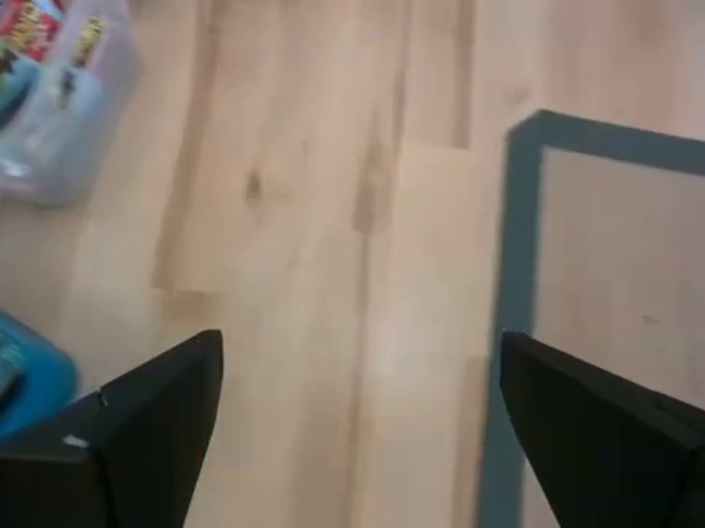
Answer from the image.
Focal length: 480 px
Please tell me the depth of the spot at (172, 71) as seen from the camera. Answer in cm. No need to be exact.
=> 29
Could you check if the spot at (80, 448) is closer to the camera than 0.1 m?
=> Yes.
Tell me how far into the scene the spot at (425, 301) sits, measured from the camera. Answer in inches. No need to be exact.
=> 11
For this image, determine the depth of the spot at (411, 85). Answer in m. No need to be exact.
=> 0.31
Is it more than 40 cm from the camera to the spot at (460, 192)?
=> No.
